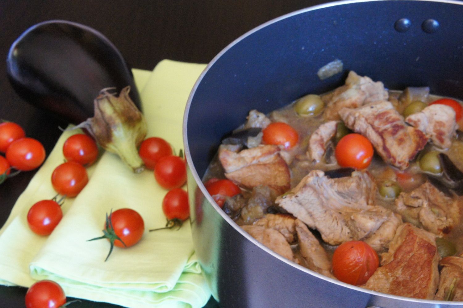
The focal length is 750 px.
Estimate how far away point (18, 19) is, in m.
0.702
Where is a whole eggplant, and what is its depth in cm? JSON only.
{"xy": [66, 68], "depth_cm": 53.8}
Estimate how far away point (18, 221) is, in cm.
51.5
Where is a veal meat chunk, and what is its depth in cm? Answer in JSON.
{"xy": [340, 208], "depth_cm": 47.9}
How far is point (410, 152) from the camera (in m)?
0.506
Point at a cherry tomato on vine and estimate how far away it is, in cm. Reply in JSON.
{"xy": [123, 229], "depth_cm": 48.4}
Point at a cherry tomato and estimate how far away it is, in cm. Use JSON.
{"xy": [354, 262], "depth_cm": 42.7}
